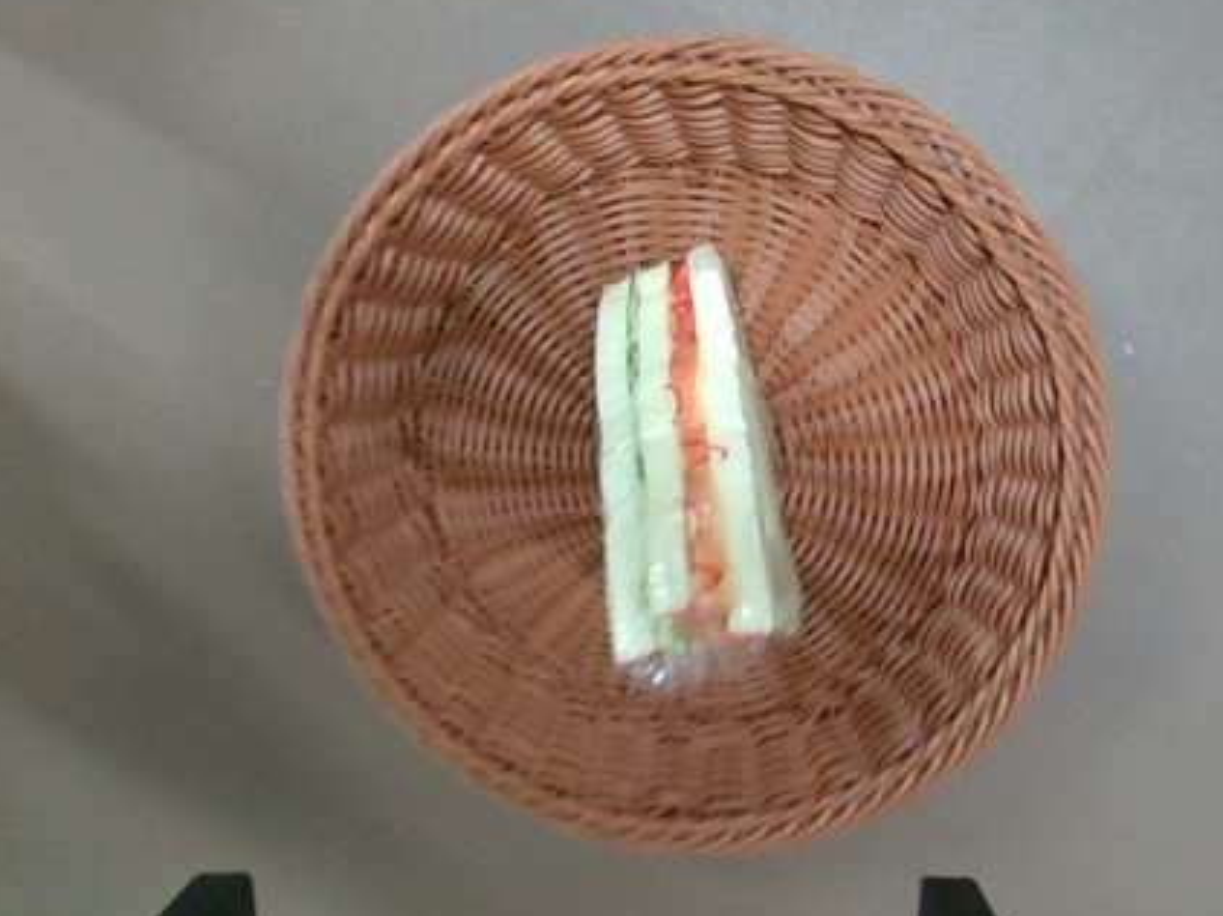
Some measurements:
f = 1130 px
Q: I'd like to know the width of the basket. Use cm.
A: 28.9
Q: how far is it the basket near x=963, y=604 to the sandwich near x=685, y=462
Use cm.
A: 13.7
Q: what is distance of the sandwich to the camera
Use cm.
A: 35.7
